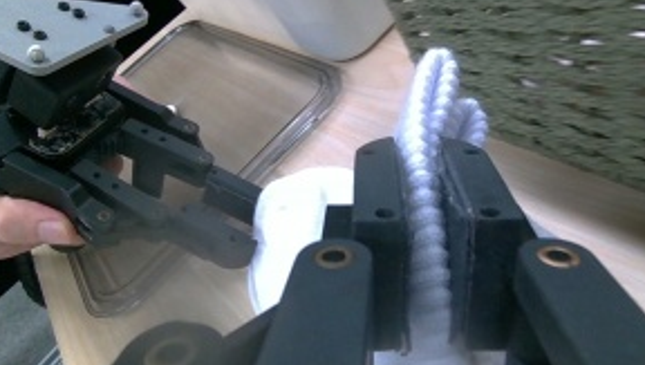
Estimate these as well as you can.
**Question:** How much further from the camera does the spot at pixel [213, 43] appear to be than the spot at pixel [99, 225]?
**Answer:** Around 23.4 centimetres deeper.

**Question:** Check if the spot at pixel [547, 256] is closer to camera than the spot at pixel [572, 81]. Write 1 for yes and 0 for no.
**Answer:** 1

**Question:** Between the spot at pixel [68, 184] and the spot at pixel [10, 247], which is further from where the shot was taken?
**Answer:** The spot at pixel [10, 247] is further away.

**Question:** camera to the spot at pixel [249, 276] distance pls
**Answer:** The camera is 23.6 centimetres from the spot at pixel [249, 276].

